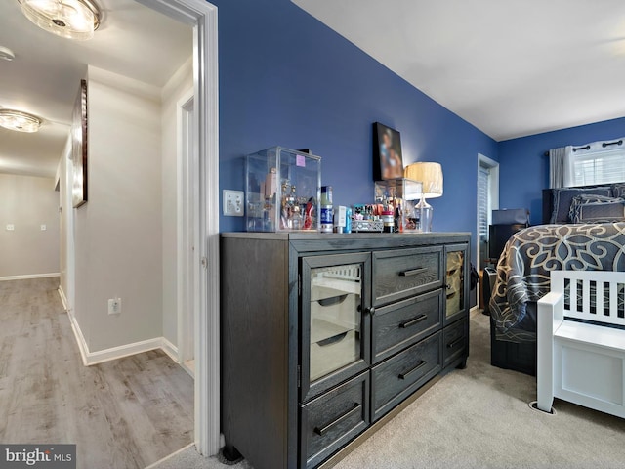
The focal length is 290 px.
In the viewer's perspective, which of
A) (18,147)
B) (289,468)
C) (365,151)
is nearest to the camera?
(289,468)

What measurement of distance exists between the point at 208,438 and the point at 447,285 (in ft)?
5.35

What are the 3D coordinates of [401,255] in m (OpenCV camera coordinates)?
(0.47, 0.11, 1.54)

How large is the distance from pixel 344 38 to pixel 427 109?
4.25 feet

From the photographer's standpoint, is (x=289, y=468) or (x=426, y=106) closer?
(x=289, y=468)

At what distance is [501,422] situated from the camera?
60.4 inches

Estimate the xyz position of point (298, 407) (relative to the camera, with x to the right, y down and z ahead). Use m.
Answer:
(-0.05, 0.63, 1.07)

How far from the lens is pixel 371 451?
4.34 feet

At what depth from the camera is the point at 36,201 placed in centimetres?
650

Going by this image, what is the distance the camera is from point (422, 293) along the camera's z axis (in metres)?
1.70

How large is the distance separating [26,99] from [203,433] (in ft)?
11.0

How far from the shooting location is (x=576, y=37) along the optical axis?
6.91 feet

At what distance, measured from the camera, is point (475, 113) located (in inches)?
137

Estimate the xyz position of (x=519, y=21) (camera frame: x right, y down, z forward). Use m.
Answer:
(1.35, -1.39, 1.92)

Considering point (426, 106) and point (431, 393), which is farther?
point (426, 106)

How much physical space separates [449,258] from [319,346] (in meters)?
1.26

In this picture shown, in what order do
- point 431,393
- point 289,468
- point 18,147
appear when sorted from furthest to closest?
point 18,147, point 431,393, point 289,468

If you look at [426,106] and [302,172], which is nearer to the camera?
[302,172]

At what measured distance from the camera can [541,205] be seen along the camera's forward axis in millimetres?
4246

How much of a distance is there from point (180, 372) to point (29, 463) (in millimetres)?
909

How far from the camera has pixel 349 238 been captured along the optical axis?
1231mm

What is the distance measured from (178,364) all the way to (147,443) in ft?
2.94

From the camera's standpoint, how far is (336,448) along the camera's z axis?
4.01 feet
